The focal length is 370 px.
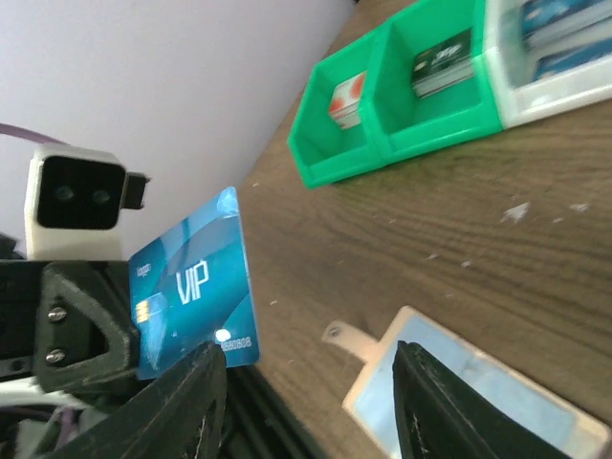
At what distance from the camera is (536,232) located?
0.285 meters

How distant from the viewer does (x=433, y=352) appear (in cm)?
29.3

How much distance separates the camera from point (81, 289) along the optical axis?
0.584 feet

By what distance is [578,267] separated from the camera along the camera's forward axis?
0.255 meters

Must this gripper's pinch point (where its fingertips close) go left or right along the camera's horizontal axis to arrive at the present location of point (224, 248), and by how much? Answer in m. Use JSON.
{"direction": "left", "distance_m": 0.027}

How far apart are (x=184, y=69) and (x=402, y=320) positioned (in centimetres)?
57.9

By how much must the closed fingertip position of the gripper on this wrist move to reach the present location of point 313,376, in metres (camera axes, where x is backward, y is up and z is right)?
(-0.273, -0.111, 0.007)

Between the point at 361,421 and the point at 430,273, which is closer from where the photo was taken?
the point at 361,421

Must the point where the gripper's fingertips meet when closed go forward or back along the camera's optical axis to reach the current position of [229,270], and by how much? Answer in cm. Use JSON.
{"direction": "forward", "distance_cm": 2.1}

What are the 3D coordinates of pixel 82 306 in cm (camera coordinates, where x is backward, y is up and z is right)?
(-17.6, -3.7, -10.5)

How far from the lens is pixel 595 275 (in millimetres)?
245

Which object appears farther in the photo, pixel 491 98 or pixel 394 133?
pixel 394 133

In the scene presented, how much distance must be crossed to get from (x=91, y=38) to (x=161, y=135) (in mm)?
175

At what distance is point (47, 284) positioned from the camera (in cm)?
19.0

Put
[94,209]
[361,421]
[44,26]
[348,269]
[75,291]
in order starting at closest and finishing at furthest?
1. [75,291]
2. [94,209]
3. [361,421]
4. [348,269]
5. [44,26]

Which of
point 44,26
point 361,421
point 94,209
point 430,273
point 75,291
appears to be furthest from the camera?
point 44,26

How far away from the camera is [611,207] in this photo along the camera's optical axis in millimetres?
258

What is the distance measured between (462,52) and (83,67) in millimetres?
554

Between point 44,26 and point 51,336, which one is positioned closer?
point 51,336

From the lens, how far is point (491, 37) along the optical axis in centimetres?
30.5

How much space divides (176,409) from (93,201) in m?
0.180

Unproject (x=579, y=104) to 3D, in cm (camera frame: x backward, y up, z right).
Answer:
(-28.2, 9.5, 21.0)

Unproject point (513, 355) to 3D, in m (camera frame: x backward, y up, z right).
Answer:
(-0.257, -0.087, 0.145)

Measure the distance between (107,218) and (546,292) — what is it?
11.61 inches

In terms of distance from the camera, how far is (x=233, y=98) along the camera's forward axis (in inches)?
28.37

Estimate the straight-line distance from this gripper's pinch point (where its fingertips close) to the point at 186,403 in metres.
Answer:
0.033

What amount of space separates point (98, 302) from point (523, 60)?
39.5 centimetres
